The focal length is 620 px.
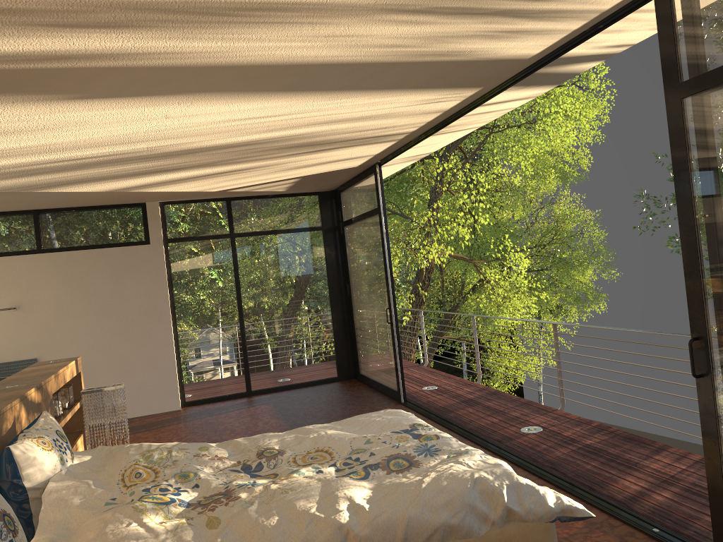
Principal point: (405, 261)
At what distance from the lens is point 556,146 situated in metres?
15.8

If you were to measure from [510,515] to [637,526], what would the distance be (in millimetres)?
1212

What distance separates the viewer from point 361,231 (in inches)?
284

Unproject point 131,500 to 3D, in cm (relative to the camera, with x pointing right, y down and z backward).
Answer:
(-107, 93, -243)

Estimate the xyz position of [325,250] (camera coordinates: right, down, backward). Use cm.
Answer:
(-104, -14, -814)

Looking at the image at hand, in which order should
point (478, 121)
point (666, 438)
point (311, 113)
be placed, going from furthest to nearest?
1. point (666, 438)
2. point (478, 121)
3. point (311, 113)

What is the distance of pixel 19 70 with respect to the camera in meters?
1.81

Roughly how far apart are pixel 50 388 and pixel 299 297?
14.1ft

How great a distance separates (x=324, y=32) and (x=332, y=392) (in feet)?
19.0

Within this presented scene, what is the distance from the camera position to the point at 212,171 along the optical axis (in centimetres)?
436

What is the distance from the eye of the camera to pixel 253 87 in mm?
2581

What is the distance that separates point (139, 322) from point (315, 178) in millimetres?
2802

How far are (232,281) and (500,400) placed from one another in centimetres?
366

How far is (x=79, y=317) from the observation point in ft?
23.2

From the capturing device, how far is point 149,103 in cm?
243

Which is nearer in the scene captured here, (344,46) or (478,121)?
(344,46)

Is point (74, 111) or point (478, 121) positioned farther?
point (478, 121)

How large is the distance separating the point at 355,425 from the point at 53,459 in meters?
1.44

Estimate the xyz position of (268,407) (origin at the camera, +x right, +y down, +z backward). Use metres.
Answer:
(-1.52, 1.63, -6.96)

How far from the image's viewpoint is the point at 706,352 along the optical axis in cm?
256

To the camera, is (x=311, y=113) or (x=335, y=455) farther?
(x=311, y=113)

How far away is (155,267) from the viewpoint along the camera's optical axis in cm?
735

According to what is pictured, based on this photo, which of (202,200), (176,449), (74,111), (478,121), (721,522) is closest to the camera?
(74,111)
